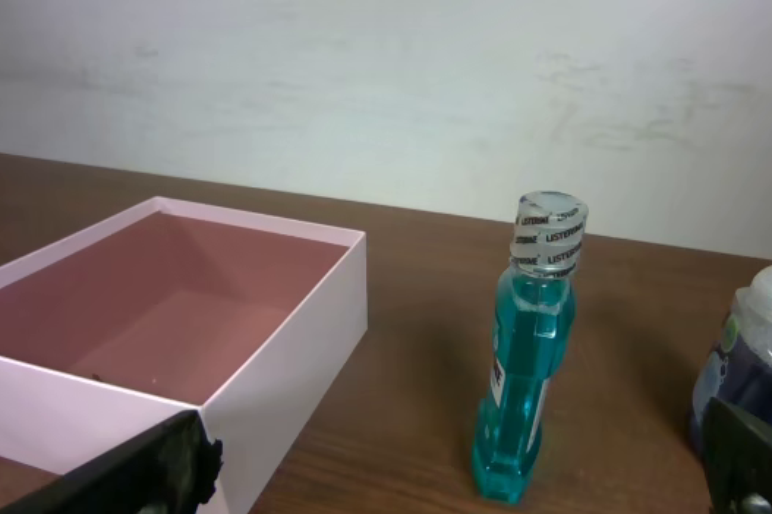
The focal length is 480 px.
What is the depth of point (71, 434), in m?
0.248
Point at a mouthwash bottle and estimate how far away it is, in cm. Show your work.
Pixel: (535, 302)
Edge pixels: (493, 341), (564, 352)
Apparent span = sqrt((564 - 493)**2 + (352 - 341)**2) = 72 px
True span ~ 3.3 cm
Depth = focal length * true span / apparent span = 480 * 3.3 / 72 = 22.0 cm
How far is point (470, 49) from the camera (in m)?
0.541
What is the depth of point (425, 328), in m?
0.418
